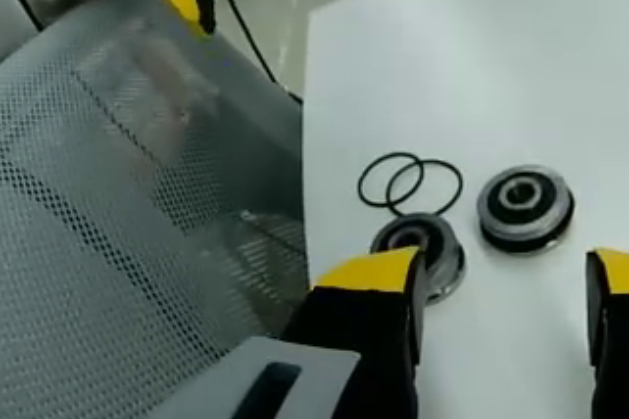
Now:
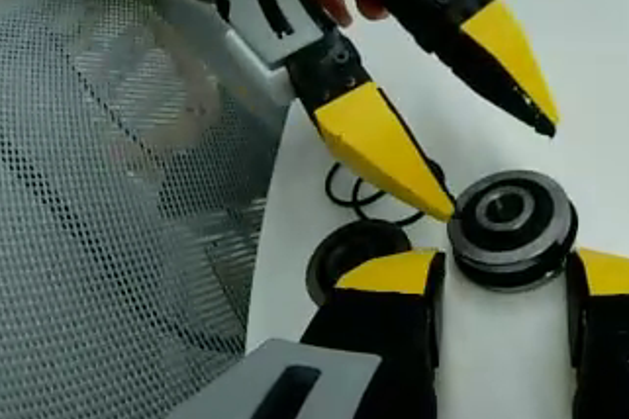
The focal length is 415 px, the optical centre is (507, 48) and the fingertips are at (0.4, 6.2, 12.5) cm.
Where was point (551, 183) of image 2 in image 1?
[554, 174]
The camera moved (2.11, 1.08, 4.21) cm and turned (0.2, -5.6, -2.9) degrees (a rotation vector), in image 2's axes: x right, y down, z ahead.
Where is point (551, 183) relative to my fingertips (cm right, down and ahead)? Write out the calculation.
Match in image 1: (554, 174)
Lens distortion: small
Corrected for the turn = (554, 174) rotated by (-0.2, 5.6, 2.9) degrees = (589, 181)
Shift in x = 589 - 551 = 38 px
Pixels from centre = 589 - 507 = 82 px
Depth = (focal length * move right - pixels from centre * move ahead) / shift = (415 * 2.11 - 82 * 4.21) / 38 = (875.65 - 345.22) / 38 = 530.43 / 38 = 14.0 cm
Right of the camera ≈ 1.6 cm
Down from the camera ≈ 4.7 cm
Offset = (right, down, depth) - fingertips = (1.6, 4.7, 14.0) - (0.4, 6.2, 12.5) = (1.2, -1.5, 1.5) cm
Between the fingers? maybe
